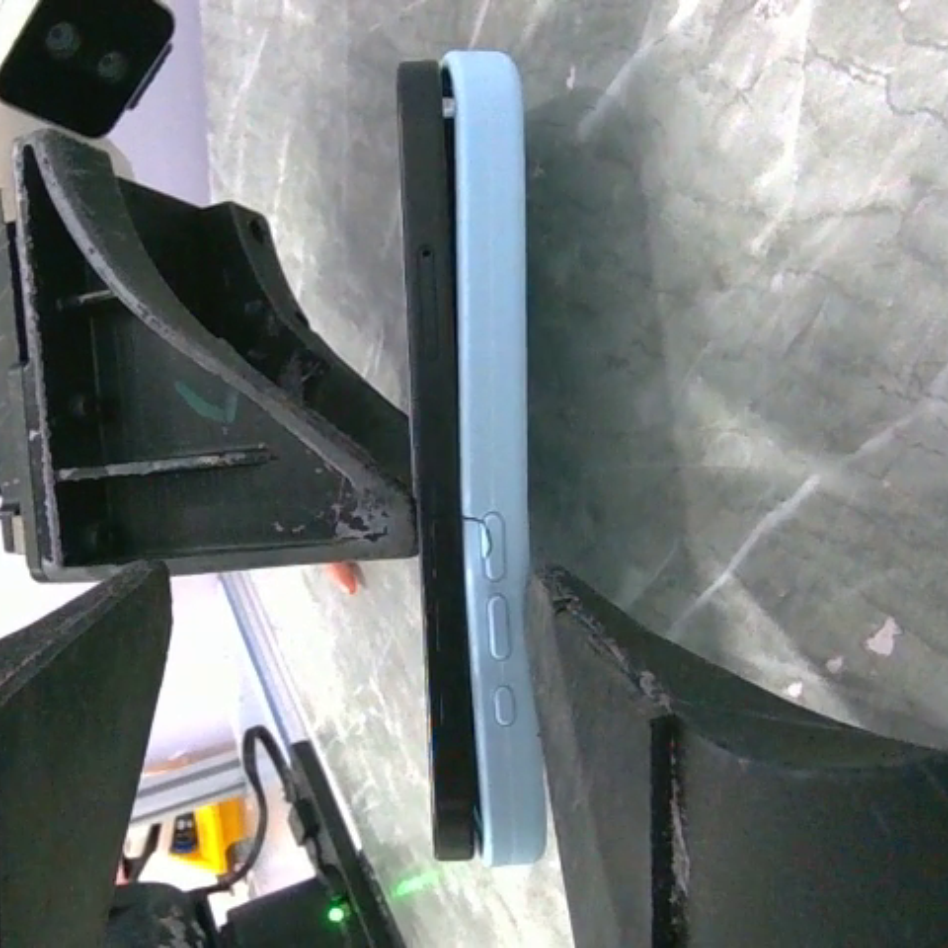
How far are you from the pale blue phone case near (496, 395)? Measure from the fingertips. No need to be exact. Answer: 0.04 meters.
